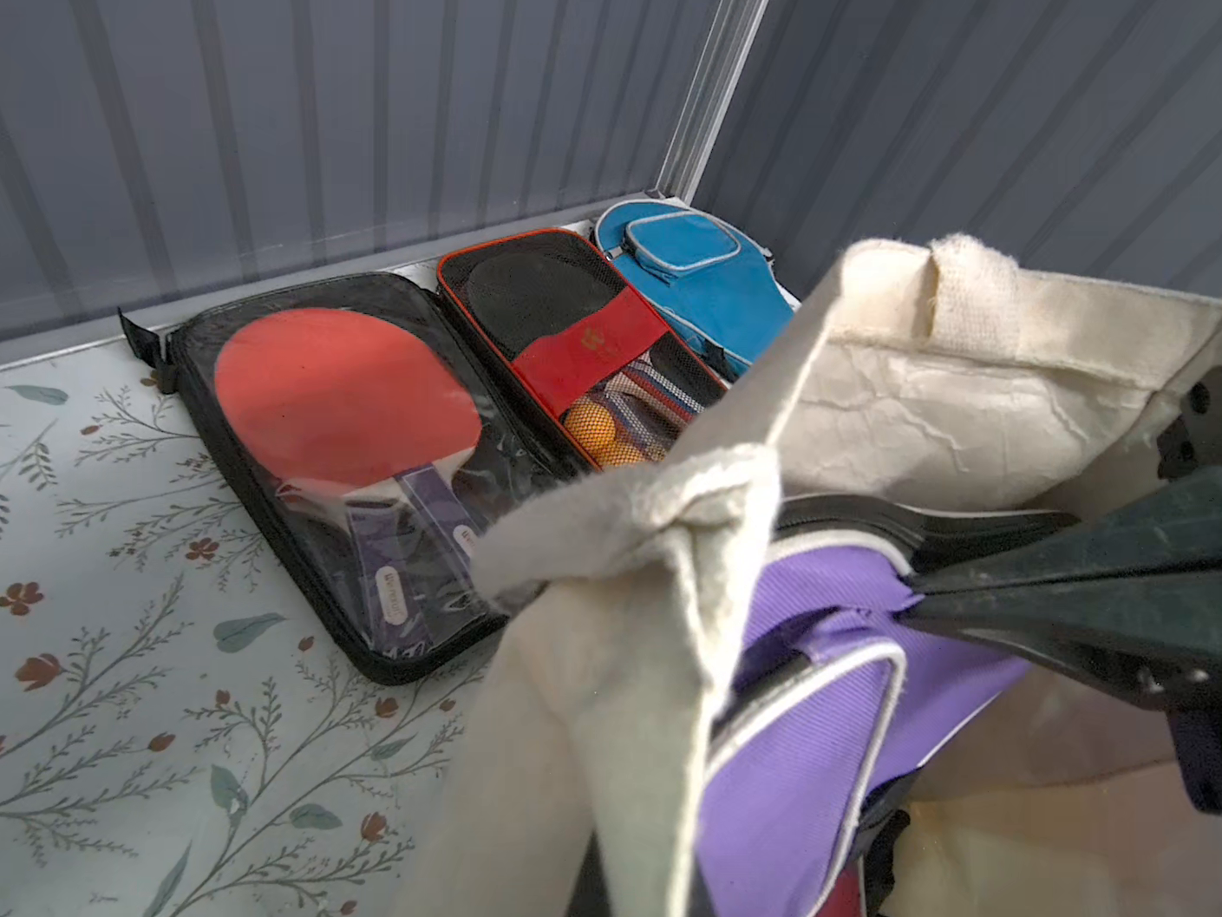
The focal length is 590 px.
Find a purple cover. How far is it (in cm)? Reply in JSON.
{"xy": [847, 610], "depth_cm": 14.6}
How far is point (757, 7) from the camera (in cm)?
64.8
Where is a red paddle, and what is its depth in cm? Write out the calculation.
Position in the image: (350, 411)
Edge pixels: (295, 508), (468, 393)
Span in the image = √((468 - 295)² + (508 - 393)²) = 208 px
Actual span ≈ 13.4 cm
Distance from the camera = focal length × actual span / span in the image = 590 × 13.4 / 208 = 38.0 cm
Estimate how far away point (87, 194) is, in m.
0.352
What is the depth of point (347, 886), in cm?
26.6
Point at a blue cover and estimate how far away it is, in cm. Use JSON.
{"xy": [697, 267], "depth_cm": 59.1}
